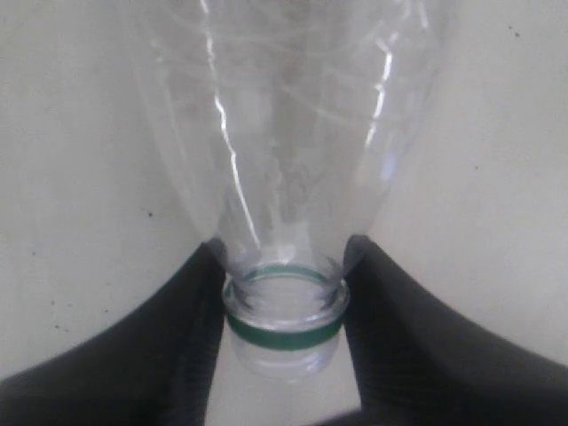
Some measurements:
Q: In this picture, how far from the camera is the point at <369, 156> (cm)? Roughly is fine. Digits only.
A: 14
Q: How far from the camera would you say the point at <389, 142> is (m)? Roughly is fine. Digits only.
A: 0.14
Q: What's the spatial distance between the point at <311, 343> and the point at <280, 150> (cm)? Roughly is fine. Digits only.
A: 6
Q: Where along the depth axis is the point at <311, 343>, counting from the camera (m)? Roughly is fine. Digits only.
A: 0.11
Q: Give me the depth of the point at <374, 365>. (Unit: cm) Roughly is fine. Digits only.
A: 10
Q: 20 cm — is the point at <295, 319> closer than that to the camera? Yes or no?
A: Yes
